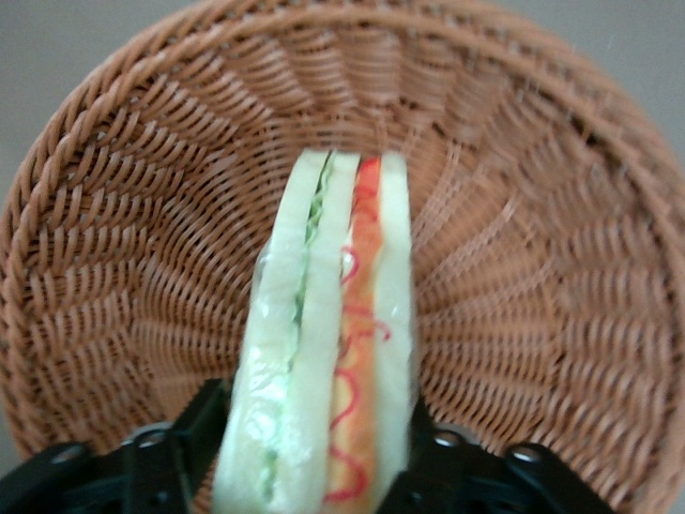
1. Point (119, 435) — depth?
Roughly 21 centimetres
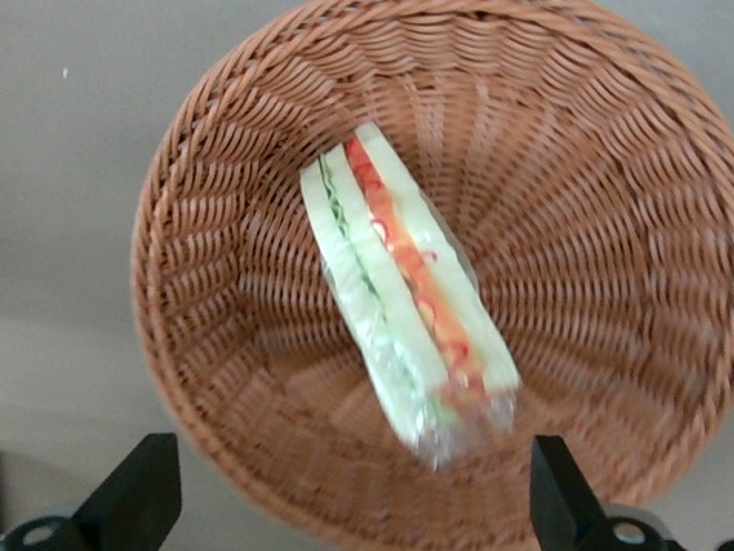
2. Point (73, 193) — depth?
Roughly 34 centimetres
